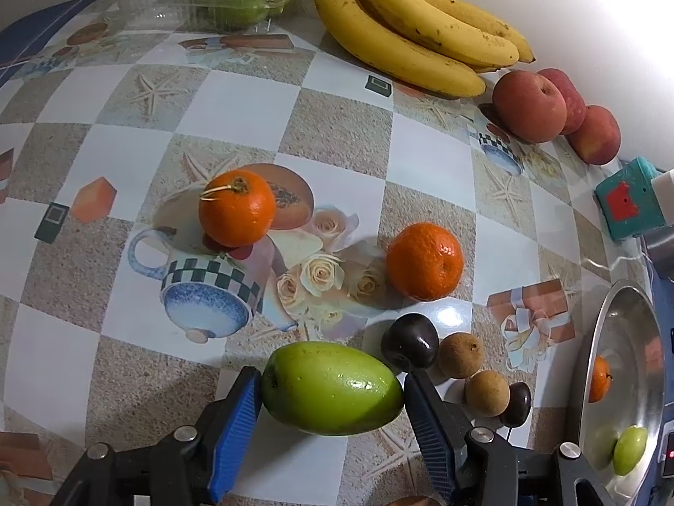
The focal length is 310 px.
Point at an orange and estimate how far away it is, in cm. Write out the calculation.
Pixel: (425, 258)
Edge pixels: (424, 222), (424, 300)
Span in the image = 300 - 222 = 78 px
Physical span ≈ 3.8 cm
Distance = focal length * physical span / span in the image = 310 * 3.8 / 78 = 15.1 cm
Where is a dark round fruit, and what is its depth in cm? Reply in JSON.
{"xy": [411, 339], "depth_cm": 14.2}
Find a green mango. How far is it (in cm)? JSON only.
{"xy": [320, 388], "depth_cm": 10.3}
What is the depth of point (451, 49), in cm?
18.1
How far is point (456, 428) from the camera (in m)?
0.081
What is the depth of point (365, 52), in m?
0.194
